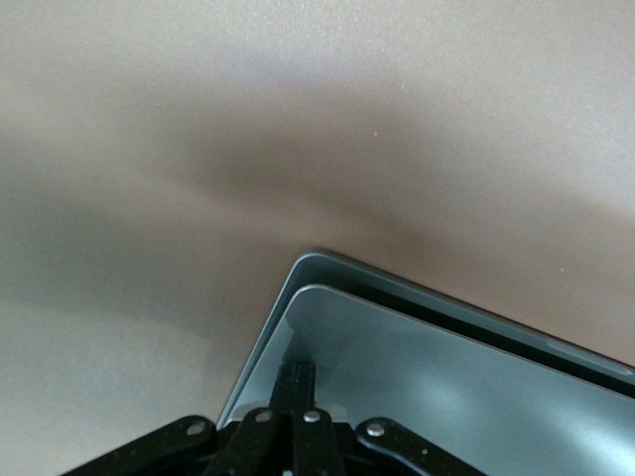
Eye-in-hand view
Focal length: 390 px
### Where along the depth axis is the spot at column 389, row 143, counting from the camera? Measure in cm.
Roughly 14.3 cm.

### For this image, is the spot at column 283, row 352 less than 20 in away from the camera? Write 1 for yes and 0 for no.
1

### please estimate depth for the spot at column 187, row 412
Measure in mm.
Its depth is about 204 mm.

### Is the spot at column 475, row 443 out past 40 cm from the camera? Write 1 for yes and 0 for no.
0

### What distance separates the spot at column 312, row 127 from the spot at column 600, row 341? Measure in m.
It comes to 0.178 m.

